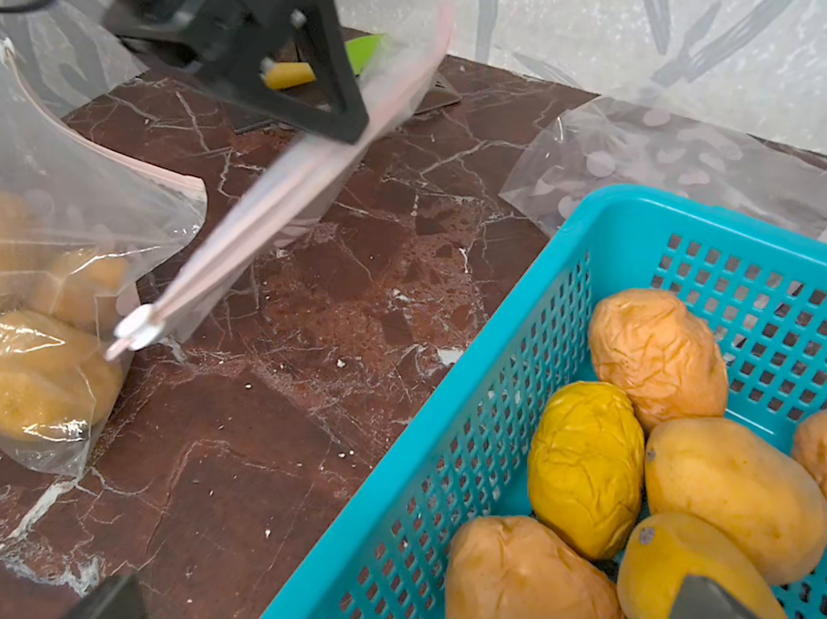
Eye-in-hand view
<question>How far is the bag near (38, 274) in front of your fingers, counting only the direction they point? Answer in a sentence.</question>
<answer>Along the gripper's pointing direction, the bag near (38, 274) lies ahead of the fingertips by 9.1 inches.</answer>
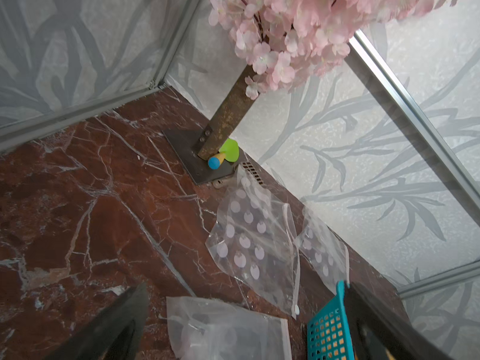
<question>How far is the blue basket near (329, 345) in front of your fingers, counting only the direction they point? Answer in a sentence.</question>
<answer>Along the gripper's pointing direction, the blue basket near (329, 345) lies ahead of the fingertips by 4.4 inches.</answer>
